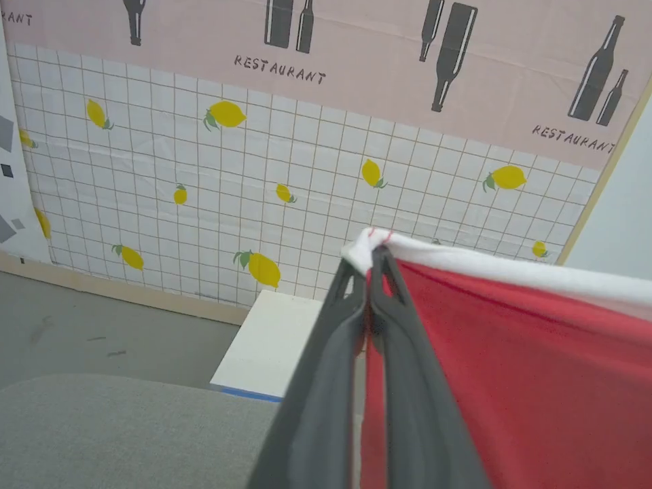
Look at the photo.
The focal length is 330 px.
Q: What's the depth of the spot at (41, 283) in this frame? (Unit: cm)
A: roughly 88.1 centimeters
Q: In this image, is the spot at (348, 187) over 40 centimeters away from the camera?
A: yes
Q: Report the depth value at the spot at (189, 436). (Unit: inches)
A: roughly 12.2 inches
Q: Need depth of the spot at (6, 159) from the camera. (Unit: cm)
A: roughly 72.6 centimeters
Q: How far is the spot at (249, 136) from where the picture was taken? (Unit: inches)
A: roughly 25.4 inches
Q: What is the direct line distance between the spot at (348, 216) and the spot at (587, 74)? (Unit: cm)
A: roughly 49.3 centimeters
